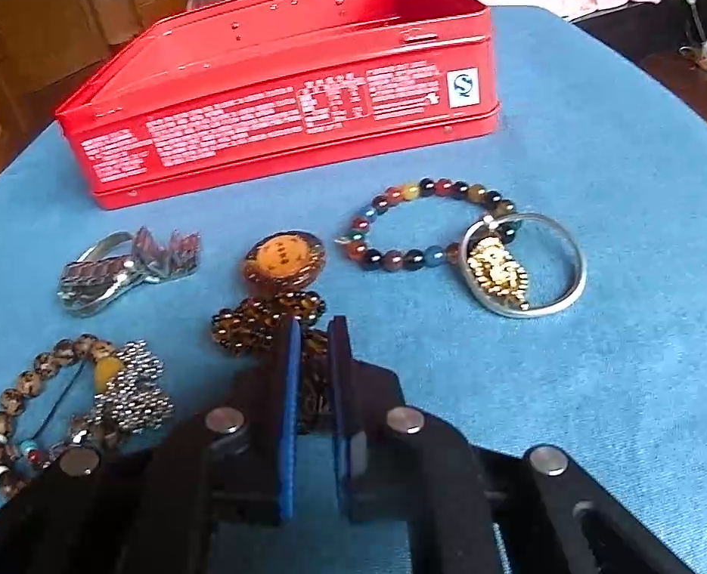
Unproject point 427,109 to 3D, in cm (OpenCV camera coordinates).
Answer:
(3.9, -8.8, 22.1)

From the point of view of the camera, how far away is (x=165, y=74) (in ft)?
1.190

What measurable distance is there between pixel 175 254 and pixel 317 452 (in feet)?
0.358

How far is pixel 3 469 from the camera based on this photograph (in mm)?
123

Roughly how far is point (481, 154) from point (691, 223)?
0.361ft

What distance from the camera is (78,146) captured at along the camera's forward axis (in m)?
0.217

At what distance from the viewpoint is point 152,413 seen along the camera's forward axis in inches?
5.45

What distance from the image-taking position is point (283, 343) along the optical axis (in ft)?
0.362

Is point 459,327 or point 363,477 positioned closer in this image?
point 363,477

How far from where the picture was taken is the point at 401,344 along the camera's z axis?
0.151 metres

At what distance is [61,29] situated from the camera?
2.722m

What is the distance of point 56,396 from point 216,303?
0.255 feet

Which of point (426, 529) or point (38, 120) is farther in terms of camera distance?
point (38, 120)

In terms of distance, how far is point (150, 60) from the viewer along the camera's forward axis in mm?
332

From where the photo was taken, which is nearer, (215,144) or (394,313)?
(394,313)

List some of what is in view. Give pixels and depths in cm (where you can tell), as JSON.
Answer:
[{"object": "dark amber bead necklace", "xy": [265, 317]}, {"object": "watch band", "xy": [106, 275]}, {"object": "coloured bead bracelet", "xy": [423, 222]}, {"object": "amber pendant", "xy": [283, 258], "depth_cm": 18.0}, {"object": "open red tin box", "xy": [287, 101], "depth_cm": 21.2}]

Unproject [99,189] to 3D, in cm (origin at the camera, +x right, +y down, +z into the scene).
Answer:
(-14.8, -5.4, 23.8)

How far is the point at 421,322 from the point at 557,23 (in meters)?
0.379
